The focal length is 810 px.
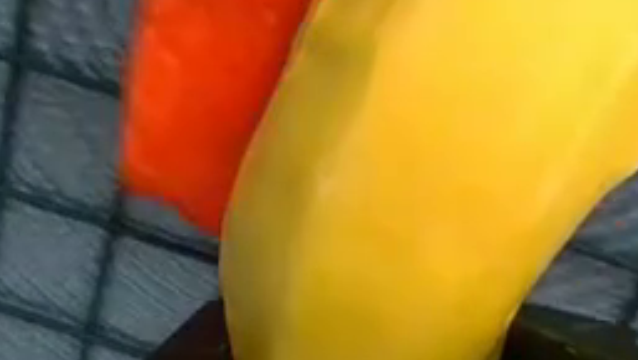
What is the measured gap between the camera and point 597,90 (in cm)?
7.6

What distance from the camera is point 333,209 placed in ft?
0.260

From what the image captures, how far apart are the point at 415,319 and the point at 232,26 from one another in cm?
4.8

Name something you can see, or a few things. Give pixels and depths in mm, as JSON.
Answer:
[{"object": "banana", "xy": [507, 117], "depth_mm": 76}]

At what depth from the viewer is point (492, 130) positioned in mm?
77

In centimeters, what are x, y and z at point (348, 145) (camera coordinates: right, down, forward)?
(0.3, -0.3, 7.7)

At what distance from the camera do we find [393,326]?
8.3 centimetres

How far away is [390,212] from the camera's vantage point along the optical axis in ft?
0.259

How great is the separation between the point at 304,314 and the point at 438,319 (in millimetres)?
14

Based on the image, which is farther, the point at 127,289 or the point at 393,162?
the point at 127,289

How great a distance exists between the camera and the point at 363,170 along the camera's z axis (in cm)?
7.8

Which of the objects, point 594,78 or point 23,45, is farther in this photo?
point 23,45

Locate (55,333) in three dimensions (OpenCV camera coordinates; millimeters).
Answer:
(-57, 33, 168)

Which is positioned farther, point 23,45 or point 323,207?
point 23,45

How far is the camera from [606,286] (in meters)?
0.150

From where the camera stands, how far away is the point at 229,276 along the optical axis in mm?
91
